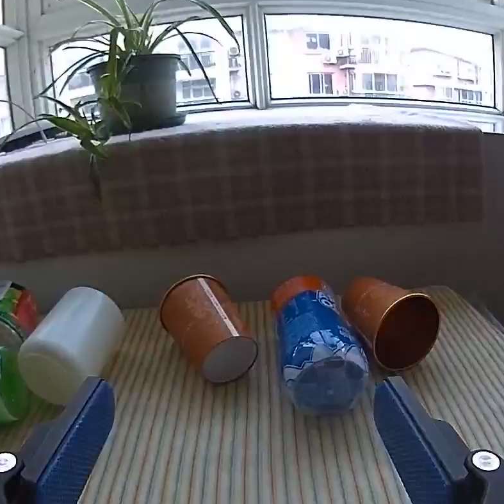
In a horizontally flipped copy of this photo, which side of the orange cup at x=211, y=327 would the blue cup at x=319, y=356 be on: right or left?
left

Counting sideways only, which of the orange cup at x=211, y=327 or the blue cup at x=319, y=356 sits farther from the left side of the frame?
the blue cup

